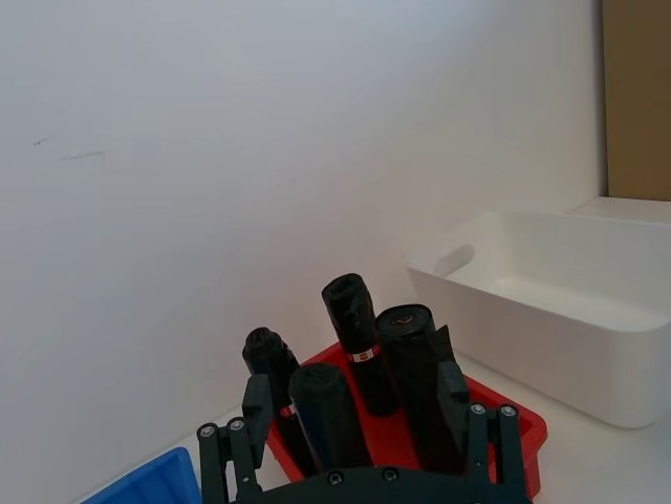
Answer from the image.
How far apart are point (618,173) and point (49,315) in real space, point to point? 94.9 centimeters
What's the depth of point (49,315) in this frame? 42.5 centimeters
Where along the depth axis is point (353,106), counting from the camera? 55.1 centimeters
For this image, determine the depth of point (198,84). 45.6 centimeters
